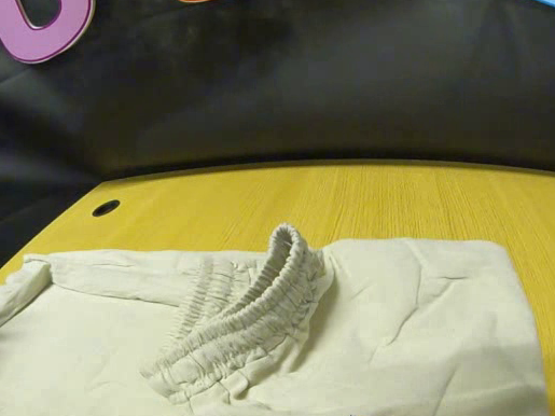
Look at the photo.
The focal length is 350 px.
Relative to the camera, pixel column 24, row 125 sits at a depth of 29.3 in.
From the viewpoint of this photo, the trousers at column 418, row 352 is 9.1 in away.
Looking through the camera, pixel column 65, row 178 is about 34.1 in away.
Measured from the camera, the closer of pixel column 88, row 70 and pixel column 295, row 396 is pixel column 295, row 396.
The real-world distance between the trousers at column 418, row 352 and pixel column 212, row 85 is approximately 24.3 in.
